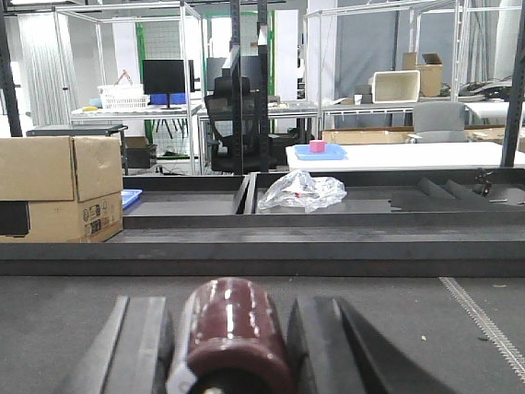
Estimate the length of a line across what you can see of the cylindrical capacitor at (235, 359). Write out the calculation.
True size ≈ 2.3 cm
Edge pixels: (173, 359), (286, 359)
Size in pixels = 286 - 173 = 113 px
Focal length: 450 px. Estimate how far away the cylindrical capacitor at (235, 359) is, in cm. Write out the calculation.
Depth = focal length * true size / size in pixels = 450 * 2.3 / 113 = 9.2 cm
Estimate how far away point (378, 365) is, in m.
0.080
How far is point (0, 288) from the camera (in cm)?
91.6
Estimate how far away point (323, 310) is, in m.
0.104
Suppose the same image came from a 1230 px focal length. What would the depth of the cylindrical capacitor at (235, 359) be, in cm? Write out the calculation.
Depth = focal length * true size / size in pixels = 1230 * 2.3 / 113 = 25.0 cm
